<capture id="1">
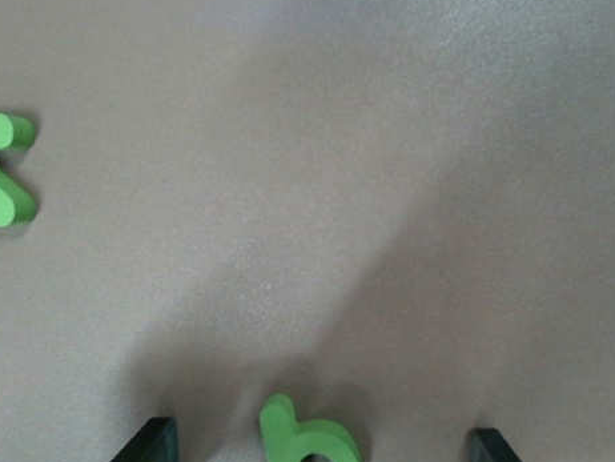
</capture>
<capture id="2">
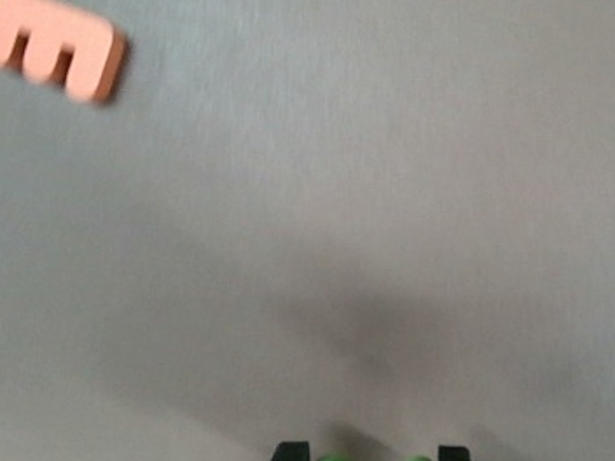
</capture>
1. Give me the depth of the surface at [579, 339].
I'd estimate 0.172 m.
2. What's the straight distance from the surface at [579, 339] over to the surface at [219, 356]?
roughly 0.097 m
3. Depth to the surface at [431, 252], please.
0.177 m, roughly.
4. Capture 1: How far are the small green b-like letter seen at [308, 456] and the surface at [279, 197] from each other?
Roughly 0.072 m.
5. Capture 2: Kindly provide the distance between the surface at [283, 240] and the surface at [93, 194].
It's about 0.052 m.
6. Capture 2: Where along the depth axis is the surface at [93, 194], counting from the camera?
Maybe 0.191 m.
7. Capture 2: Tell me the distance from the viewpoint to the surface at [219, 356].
Estimated at 0.188 m.
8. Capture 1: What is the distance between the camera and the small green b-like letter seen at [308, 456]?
Approximately 0.142 m.
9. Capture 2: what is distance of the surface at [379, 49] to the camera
Looks like 0.176 m.
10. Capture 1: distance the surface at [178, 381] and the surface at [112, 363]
approx 0.020 m
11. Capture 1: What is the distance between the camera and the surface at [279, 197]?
The surface at [279, 197] sits about 0.141 m away.
